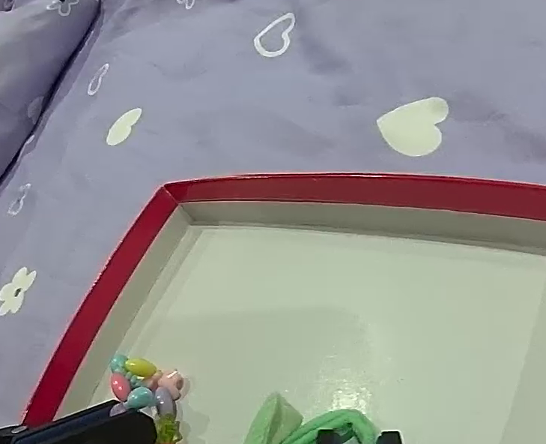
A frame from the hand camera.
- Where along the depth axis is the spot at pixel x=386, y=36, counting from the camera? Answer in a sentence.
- The z-distance from the camera to the spot at pixel x=386, y=36 is 25.1 cm.
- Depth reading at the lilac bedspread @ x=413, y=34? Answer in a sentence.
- From the viewpoint of this photo, the lilac bedspread @ x=413, y=34 is 24.2 cm away.
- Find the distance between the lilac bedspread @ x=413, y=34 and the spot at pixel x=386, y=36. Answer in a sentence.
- The vector from the lilac bedspread @ x=413, y=34 to the spot at pixel x=386, y=36 has a length of 1.7 cm.
